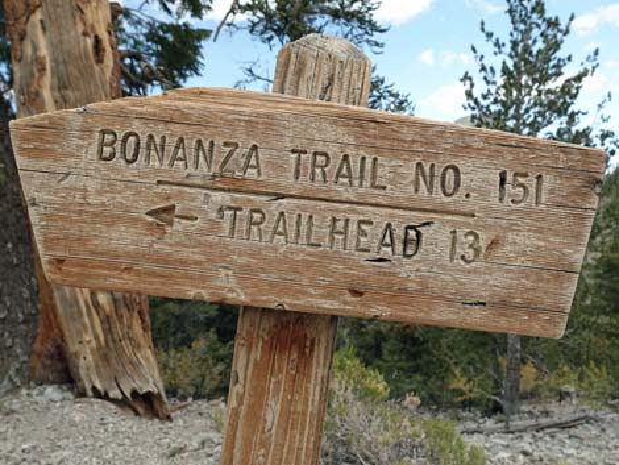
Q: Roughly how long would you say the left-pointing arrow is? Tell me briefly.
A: I'd say 50 millimetres.
